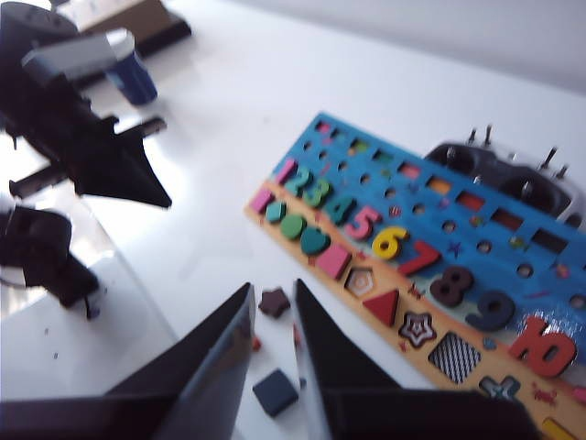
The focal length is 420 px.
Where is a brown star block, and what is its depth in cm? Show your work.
Position in the image: (276, 302)
Opposite edges: (264, 291), (282, 312)
Span in pixels = sqrt((282 - 264)^2 + (312 - 291)^2) = 28 px
Actual span ≈ 2.8 cm
Depth = focal length * actual span / span in pixels = 420 * 2.8 / 28 = 42.0 cm
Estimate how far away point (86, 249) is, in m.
0.547
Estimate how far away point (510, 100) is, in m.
0.505
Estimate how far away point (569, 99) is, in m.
0.480
